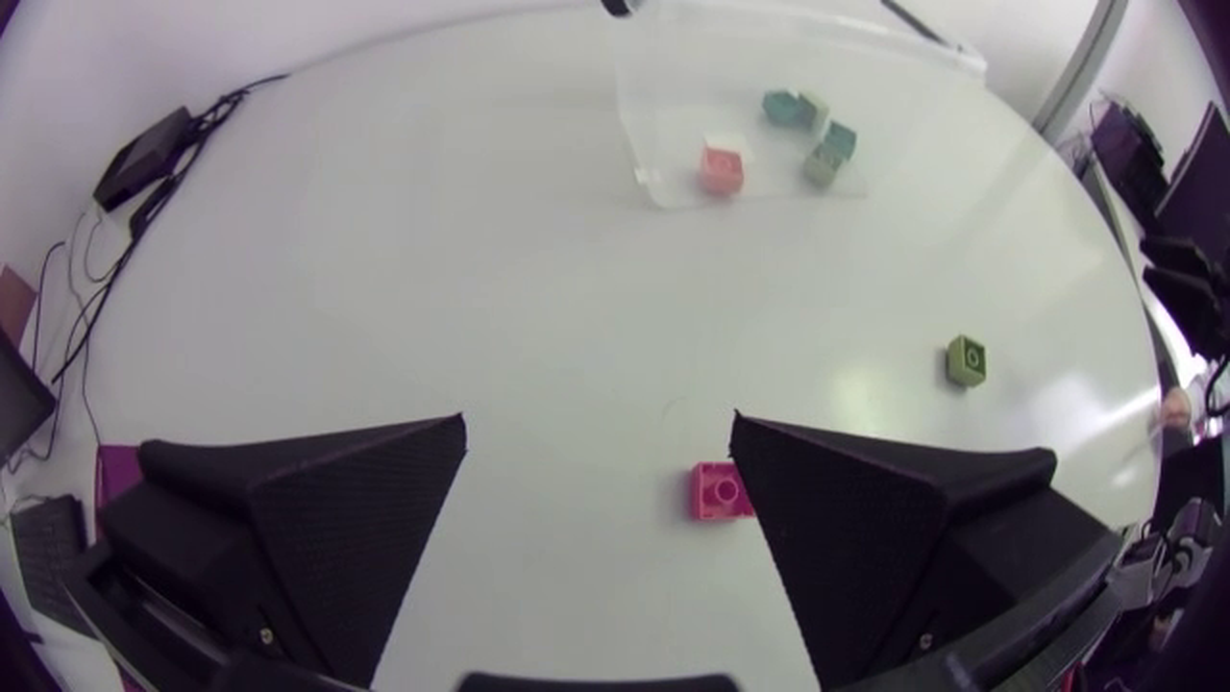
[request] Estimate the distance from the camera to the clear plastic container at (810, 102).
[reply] Maybe 23.4 cm.
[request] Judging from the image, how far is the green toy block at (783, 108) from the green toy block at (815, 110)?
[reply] My estimate is 2.6 cm.
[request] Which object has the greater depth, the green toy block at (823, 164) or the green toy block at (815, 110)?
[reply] The green toy block at (823, 164), by depth.
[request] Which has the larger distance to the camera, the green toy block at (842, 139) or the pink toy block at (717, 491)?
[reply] the green toy block
